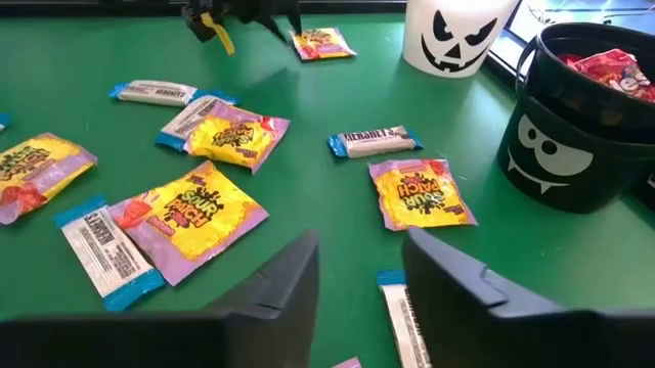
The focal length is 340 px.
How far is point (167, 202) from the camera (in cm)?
25.3
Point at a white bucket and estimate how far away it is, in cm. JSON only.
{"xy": [453, 27], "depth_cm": 39.5}
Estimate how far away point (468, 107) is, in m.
0.400
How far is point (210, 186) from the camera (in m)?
0.269
